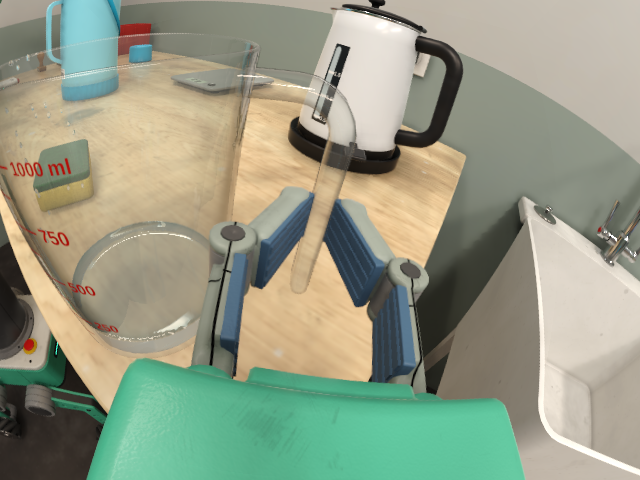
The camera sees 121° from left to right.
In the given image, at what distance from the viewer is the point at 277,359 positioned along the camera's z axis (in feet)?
0.60

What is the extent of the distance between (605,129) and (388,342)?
0.77 m

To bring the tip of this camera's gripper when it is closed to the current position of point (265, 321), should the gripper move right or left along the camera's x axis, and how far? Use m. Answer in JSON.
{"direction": "left", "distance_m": 0.037}

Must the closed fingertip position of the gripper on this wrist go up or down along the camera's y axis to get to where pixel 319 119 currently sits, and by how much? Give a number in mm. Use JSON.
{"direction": "up", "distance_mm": 156}

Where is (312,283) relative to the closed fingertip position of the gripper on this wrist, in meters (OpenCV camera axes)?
(-0.005, 0.040, 0.113)

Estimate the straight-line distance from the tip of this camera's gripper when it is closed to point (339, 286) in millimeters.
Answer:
125

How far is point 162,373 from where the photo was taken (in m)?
0.04

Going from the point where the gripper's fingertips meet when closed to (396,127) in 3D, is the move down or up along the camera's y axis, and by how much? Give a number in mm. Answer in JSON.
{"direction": "up", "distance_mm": 154}

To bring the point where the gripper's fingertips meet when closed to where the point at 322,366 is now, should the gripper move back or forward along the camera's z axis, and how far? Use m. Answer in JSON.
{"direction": "forward", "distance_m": 0.059}

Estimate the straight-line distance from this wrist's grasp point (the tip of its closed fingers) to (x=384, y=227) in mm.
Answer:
209

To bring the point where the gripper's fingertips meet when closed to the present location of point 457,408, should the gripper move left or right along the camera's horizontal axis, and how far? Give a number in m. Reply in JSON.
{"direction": "right", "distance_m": 0.025}

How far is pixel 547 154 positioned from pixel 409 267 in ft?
2.29

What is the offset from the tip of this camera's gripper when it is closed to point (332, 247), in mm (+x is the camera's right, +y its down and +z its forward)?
(6, 9, 2)

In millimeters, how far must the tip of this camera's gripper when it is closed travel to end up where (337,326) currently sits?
111

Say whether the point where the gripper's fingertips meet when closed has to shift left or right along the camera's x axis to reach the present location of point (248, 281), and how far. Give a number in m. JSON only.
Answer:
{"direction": "left", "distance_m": 0.023}

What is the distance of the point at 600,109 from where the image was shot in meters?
0.42

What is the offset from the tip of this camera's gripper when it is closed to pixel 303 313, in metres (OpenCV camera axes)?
(-0.011, 0.059, 0.089)

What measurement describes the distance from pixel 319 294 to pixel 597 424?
888mm

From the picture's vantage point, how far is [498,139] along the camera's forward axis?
0.60 m

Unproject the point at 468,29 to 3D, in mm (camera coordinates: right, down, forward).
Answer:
(331, -469, 504)
